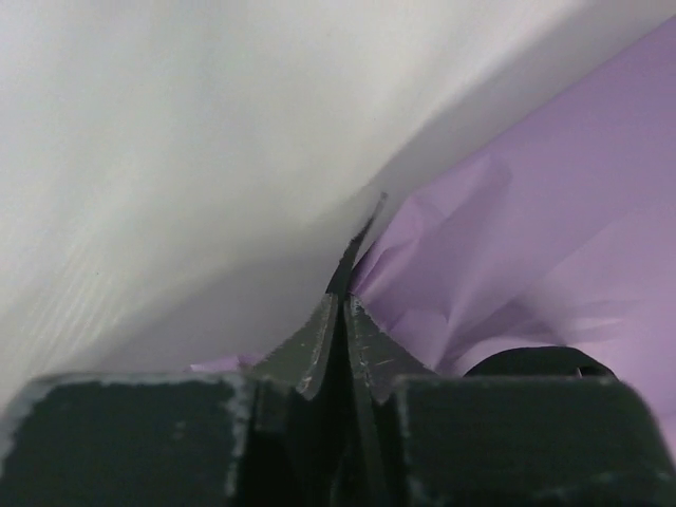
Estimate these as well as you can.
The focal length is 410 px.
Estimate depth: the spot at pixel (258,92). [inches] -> The spot at pixel (258,92) sits about 6.6 in away.
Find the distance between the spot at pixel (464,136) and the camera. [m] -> Looks like 0.190 m.
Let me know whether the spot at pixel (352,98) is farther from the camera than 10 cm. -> Yep
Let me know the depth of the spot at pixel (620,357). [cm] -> Close to 21.5 cm.
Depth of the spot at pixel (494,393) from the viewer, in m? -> Approximately 0.033 m.
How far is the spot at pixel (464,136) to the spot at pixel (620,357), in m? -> Straight line: 0.143 m.
